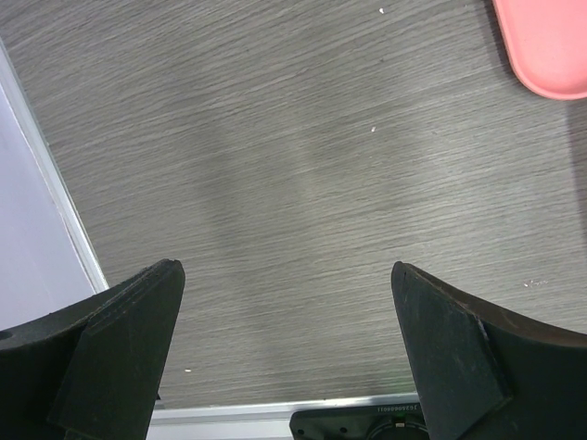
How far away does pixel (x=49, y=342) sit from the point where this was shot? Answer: 6.7 cm
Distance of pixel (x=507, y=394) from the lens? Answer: 7.0 cm
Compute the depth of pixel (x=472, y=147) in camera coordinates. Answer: 23.6 cm
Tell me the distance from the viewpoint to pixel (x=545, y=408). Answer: 6.2 cm
